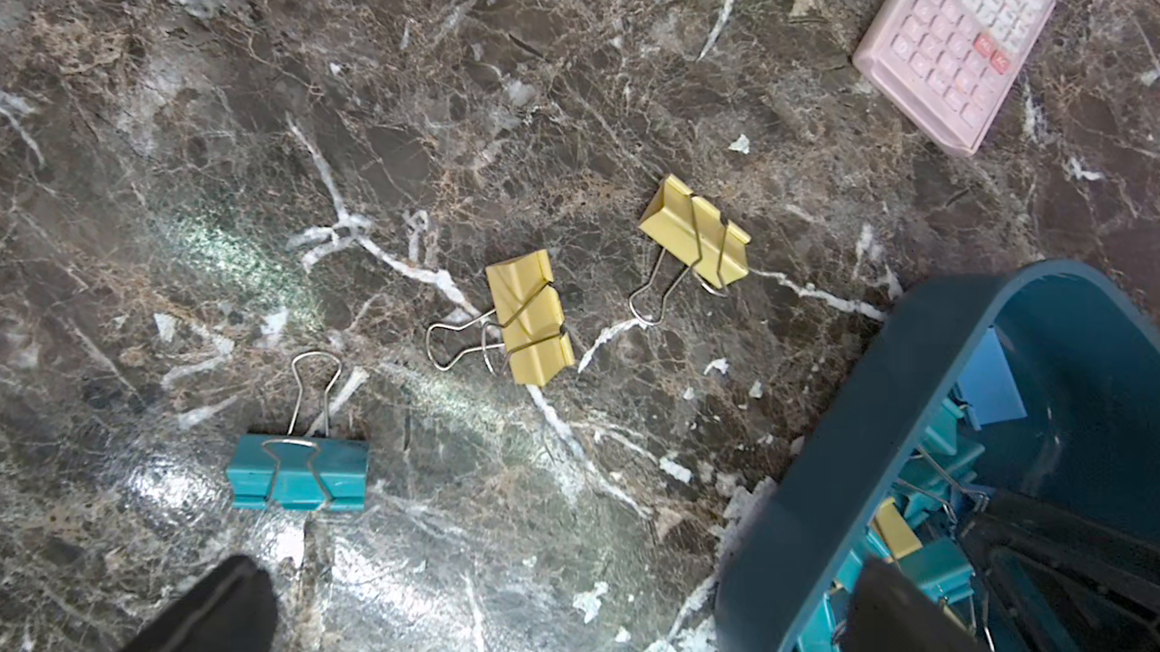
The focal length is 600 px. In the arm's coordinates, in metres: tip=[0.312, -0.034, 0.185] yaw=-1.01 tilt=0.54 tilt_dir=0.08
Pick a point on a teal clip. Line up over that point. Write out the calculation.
Teal clip: at (299, 471)
Going straight down, the gripper lands at: (447, 377)
Error right in the picture ≈ -0.058 m
Error up in the picture ≈ -0.028 m
Picture right, in the arm's axes = (cos(yaw), sin(yaw)) = (cos(-1.01), sin(-1.01)) = (0.532, -0.847)
Picture up, in the arm's axes = (-sin(yaw), cos(yaw)) = (0.847, 0.532)
Move = error right × picture right + error up × picture up = -0.058 × (0.532, -0.847) + (-0.028) × (0.847, 0.532) = (-0.055, 0.034) m
Goal = tip + move = (0.312, -0.034) + (-0.055, 0.034) = (0.257, 0.000) m
Distance to move = √((-0.055)² + 0.034²) = 0.065 m
Already lined up (within 0.02 m)? 0.065 ≥ 0.02, so no
